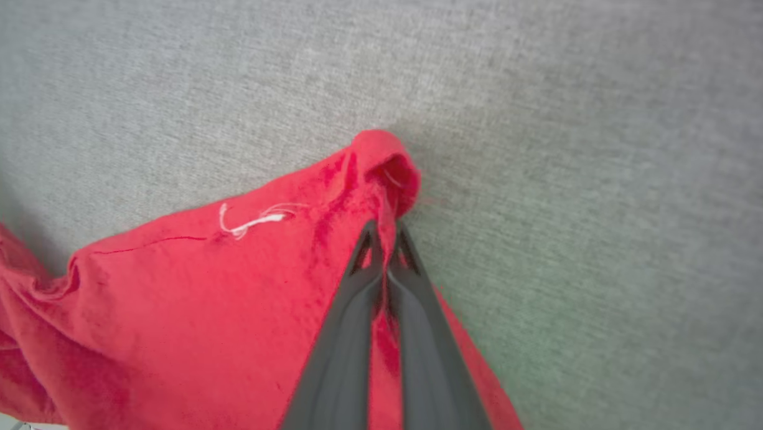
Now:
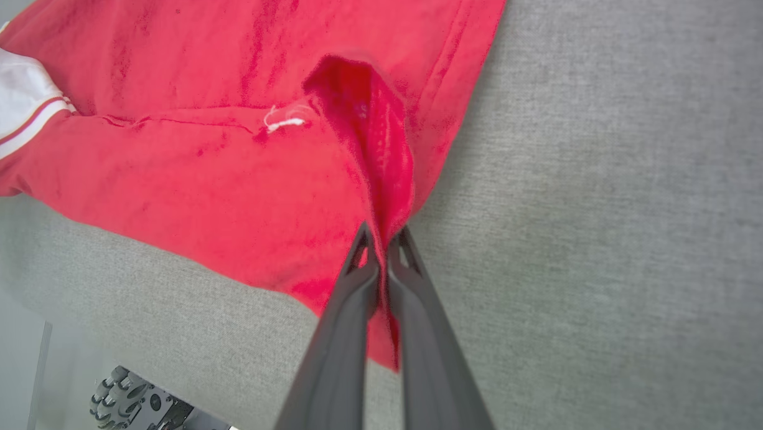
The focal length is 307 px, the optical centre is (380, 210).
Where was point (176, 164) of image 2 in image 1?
[149, 344]
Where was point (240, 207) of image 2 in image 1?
[230, 413]
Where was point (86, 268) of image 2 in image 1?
hidden
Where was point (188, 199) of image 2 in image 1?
[168, 382]
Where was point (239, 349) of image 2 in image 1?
out of view
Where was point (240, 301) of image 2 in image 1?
out of view
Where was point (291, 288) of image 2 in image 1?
out of view
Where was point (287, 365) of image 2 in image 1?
out of view
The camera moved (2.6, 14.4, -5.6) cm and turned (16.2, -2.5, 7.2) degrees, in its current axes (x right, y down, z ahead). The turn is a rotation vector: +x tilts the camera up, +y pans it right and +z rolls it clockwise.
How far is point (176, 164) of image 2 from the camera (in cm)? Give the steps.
In image 1: (149, 344)
Lens distortion: small
Without the rotation = (149, 344) rotated by (-16.2, 2.5, -7.2) degrees = (153, 493)
Parallax in y = 493 − 164 = 329 px
Pixels from centre = 493 − 210 = 283 px
Depth = (focal length × move down − pixels from centre × move ahead) ÷ parallax = (307 × 14.4 − 283 × (-5.6)) ÷ 329 = (4420.8 − (-1584.8)) ÷ 329 = 6005.6 ÷ 329 = 18.3 cm
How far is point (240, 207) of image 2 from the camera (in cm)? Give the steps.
In image 1: (230, 413)
Lens distortion: small
Without the rotation = (230, 413) rotated by (-16.2, 2.5, -7.2) degrees = (245, 588)
Parallax in y = 588 − 207 = 381 px
Pixels from centre = 588 − 210 = 378 px
Depth = (focal length × move down − pixels from centre × move ahead) ÷ parallax = (307 × 14.4 − 378 × (-5.6)) ÷ 381 = (4420.8 − (-2116.8)) ÷ 381 = 6537.6 ÷ 381 = 17.2 cm
